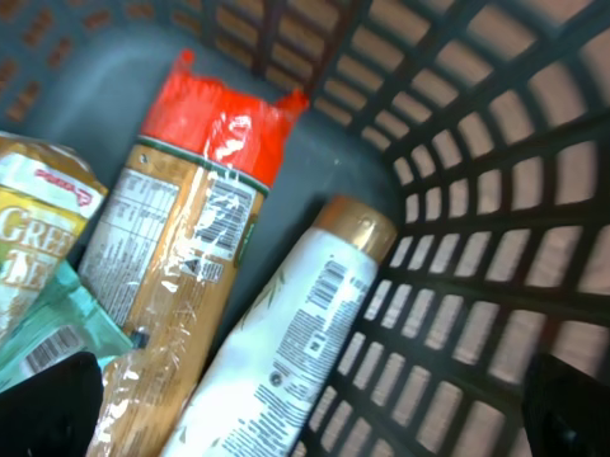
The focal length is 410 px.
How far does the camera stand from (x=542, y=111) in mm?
157

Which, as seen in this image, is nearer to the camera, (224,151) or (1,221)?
(1,221)

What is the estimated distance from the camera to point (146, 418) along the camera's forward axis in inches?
8.71

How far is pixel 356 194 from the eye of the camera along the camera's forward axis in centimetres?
27.8

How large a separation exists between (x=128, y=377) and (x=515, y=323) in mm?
189

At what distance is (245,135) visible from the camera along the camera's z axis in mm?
239

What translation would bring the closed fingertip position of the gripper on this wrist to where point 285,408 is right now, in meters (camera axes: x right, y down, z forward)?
(-0.010, 0.062, 0.124)

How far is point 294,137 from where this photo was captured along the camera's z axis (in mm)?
276

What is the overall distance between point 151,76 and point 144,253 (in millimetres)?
118

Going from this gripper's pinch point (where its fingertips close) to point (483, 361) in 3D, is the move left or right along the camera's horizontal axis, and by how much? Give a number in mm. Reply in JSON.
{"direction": "right", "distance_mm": 68}

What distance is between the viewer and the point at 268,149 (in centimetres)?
24.6

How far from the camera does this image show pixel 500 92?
16.7 cm

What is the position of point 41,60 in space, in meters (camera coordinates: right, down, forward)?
(-0.145, -0.093, 0.225)

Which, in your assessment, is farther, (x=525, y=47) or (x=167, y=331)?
(x=167, y=331)

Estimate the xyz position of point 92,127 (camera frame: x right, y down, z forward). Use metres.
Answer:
(-0.133, -0.063, 0.256)

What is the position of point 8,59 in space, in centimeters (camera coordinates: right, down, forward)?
(-14.9, -8.5, 20.5)

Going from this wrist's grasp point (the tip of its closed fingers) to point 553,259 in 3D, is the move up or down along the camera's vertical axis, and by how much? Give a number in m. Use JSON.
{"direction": "up", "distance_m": 0.023}

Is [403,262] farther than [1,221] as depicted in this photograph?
Yes

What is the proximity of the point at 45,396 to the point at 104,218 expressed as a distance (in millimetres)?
174

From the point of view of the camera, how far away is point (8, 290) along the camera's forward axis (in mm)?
189

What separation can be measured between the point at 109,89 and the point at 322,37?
0.146 m

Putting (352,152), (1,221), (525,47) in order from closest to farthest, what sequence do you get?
(525,47) < (1,221) < (352,152)

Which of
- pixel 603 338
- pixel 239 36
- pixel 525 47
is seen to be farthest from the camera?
pixel 239 36

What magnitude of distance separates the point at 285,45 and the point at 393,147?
8.7cm

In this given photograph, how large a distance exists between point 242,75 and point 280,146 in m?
0.051

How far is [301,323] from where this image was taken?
0.736ft

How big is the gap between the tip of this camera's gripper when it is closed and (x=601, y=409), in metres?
0.058
